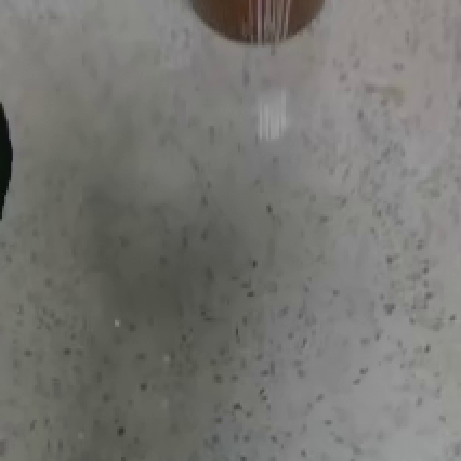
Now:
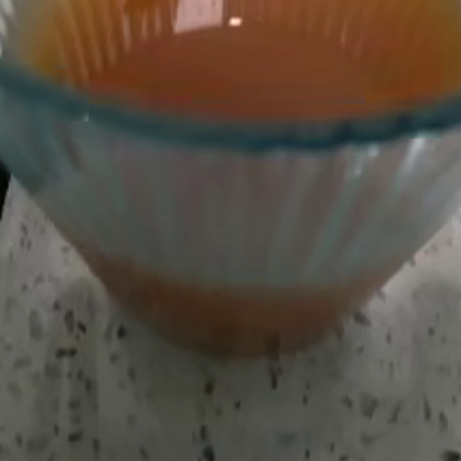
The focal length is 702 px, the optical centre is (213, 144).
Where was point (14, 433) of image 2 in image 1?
[162, 72]
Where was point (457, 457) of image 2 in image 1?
[337, 75]
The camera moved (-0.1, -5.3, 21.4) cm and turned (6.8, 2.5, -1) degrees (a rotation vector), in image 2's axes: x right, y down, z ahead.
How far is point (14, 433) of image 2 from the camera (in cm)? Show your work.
Same point in image 1: (162, 72)
Lens distortion: small
With the camera's turn undone = (162, 72) rotated by (-6.8, -2.5, 1) degrees = (132, 154)
Parallax in y = 154 - 433 = -279 px
Pixels from centre = 154 - 144 = 10 px
Depth = (focal length × move down - pixels from centre × move ahead) / parallax = (702 × (-5.3) - 10 × 21.4) / (-279) = (-3720.6 - 214) / (-279) = -3934.6 / (-279) = 14.1 cm
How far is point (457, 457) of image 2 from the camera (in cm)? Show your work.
Same point in image 1: (337, 75)
Lens distortion: small
With the camera's turn undone = (337, 75) rotated by (-6.8, -2.5, 1) degrees = (306, 161)
Parallax in y = 161 - 457 = -296 px
Pixels from centre = 161 - 144 = 17 px
Depth = (focal length × move down - pixels from centre × move ahead) / parallax = (702 × (-5.3) - 17 × 21.4) / (-296) = (-3720.6 - 363.8) / (-296) = -4084.4 / (-296) = 13.8 cm
